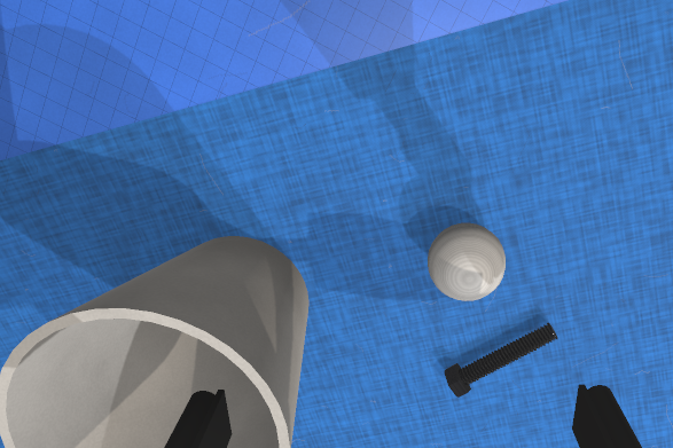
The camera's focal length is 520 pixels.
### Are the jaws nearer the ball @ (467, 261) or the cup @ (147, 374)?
The ball

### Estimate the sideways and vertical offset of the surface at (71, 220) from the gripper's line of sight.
13.5 centimeters left; 3.0 centimeters up

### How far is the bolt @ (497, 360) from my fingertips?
~7.3 centimeters

